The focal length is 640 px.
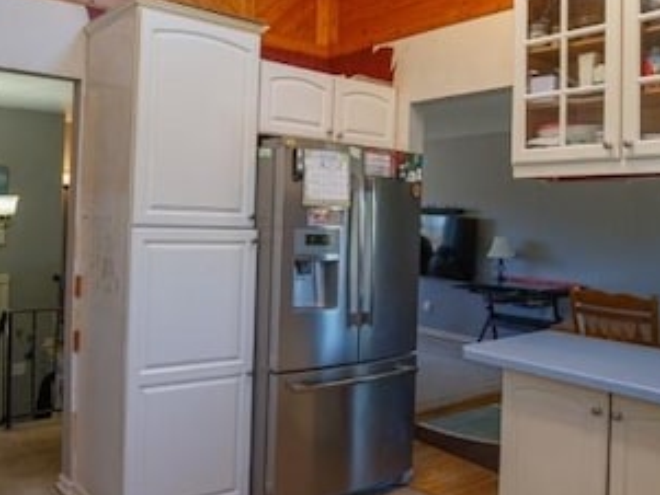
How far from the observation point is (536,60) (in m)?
2.70

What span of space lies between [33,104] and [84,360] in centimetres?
394

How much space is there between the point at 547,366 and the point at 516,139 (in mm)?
991

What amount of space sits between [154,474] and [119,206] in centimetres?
110

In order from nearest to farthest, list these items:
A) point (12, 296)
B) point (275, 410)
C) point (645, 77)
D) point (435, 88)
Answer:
point (645, 77) → point (275, 410) → point (435, 88) → point (12, 296)

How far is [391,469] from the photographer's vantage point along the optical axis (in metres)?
3.22

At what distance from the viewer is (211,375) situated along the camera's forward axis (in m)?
2.77

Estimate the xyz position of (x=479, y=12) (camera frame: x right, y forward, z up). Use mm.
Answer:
(758, 3260, 1212)

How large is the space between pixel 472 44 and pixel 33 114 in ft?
16.1

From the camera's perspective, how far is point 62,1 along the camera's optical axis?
115 inches

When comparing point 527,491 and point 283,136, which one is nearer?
point 527,491

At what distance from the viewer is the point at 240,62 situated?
2.77m

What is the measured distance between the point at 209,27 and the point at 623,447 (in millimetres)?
2219

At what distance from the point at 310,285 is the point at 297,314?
0.47 feet

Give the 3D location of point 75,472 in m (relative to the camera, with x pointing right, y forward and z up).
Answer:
(-1.19, 3.01, -1.04)

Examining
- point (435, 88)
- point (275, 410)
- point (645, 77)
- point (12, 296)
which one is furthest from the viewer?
point (12, 296)

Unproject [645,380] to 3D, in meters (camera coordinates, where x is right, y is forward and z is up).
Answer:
(1.02, 2.15, -0.42)

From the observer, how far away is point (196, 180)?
2.68 m

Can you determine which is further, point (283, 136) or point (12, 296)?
point (12, 296)

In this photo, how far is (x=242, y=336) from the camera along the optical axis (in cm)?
285

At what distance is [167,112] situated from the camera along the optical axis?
2.58 metres

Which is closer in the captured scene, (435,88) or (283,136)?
(283,136)

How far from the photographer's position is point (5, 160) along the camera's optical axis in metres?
6.28
